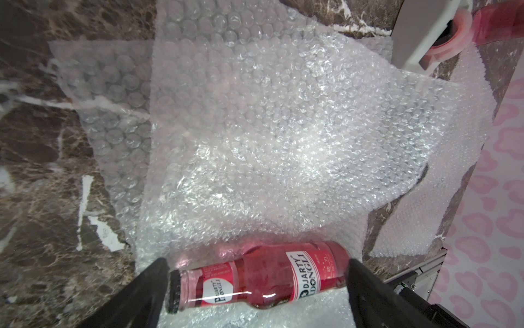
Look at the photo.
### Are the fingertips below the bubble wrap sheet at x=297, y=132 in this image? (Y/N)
Y

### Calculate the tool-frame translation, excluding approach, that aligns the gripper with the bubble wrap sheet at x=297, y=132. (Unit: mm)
44 mm to the right, 27 mm up

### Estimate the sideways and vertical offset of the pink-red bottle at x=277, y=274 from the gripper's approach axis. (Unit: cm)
2.0 cm to the right, 7.6 cm down

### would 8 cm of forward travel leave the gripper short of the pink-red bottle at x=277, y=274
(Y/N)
N

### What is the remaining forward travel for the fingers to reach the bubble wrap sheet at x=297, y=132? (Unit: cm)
12.7 cm

